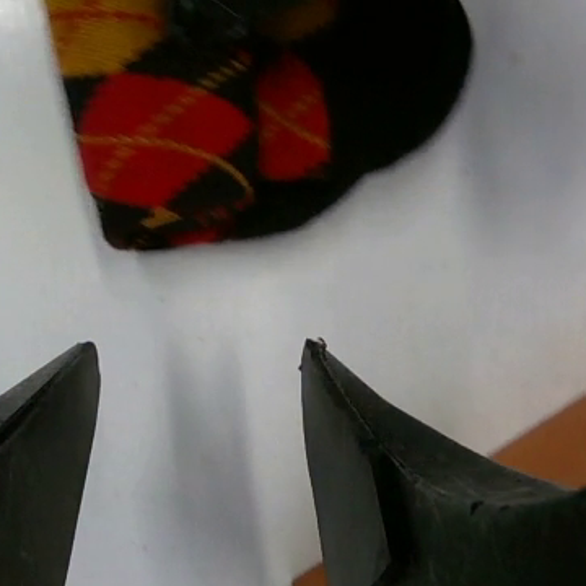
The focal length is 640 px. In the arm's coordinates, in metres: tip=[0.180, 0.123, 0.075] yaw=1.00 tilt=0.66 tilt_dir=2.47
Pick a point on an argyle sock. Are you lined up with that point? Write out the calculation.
Argyle sock: at (227, 140)
Spot straight below the gripper: (189, 290)
Gap right in the image ≈ 0.009 m
Gap up in the image ≈ 0.050 m
Image right, in the arm's axes = (cos(yaw), sin(yaw)) = (cos(1.00), sin(1.00)) = (0.540, 0.841)
Image up, in the arm's axes = (-sin(yaw), cos(yaw)) = (-0.841, 0.540)
Move = gap right * image right + gap up * image up = 0.009 * (0.540, 0.841) + 0.050 * (-0.841, 0.540) = (-0.037, 0.035) m
New position = tip + move = (0.180, 0.123) + (-0.037, 0.035) = (0.143, 0.158) m
Length of the move = sqrt((-0.037)^2 + 0.035^2) = 0.051 m
Lined up (within 0.02 m)? 0.051 >= 0.02, so no
